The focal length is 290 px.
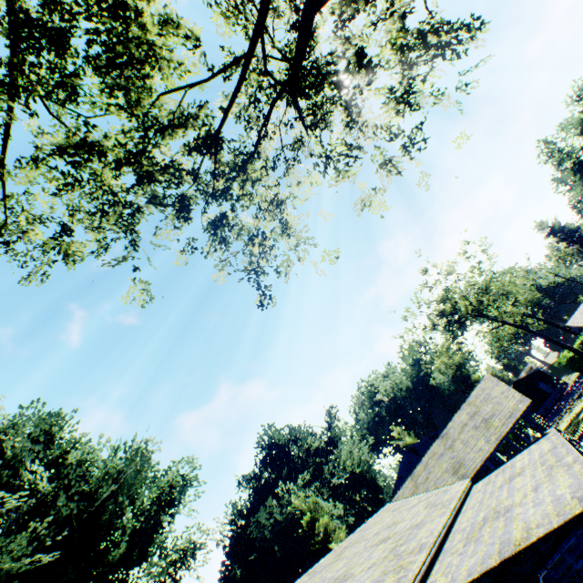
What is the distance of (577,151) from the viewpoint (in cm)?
7394

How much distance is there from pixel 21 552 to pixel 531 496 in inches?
1106

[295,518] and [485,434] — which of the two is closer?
[485,434]

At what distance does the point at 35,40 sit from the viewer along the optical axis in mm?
6516

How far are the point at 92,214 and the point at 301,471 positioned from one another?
48.0 meters

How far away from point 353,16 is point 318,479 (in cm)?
5447

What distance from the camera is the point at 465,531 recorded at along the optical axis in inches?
292

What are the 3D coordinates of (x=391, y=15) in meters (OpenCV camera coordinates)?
(2.17, -6.00, 6.33)

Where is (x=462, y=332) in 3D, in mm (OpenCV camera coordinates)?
(26642, 6323, 45469)

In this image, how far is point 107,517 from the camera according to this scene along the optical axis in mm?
26828

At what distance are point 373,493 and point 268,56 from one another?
55.0m

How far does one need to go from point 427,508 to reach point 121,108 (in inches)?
691

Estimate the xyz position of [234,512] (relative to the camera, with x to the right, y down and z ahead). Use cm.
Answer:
(-1024, 3974, 5244)

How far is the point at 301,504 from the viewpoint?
34.0 m

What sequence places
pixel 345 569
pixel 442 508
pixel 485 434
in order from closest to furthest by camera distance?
1. pixel 345 569
2. pixel 442 508
3. pixel 485 434

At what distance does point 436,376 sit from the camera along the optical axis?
78125mm

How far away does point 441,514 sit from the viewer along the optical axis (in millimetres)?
9516

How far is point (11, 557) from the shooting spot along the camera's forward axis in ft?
60.9

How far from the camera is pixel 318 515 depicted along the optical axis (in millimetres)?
34188

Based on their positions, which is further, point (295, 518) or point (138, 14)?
point (295, 518)

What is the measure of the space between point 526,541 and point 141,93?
1195 cm

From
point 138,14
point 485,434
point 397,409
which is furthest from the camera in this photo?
point 397,409

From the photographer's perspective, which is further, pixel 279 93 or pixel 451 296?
pixel 451 296
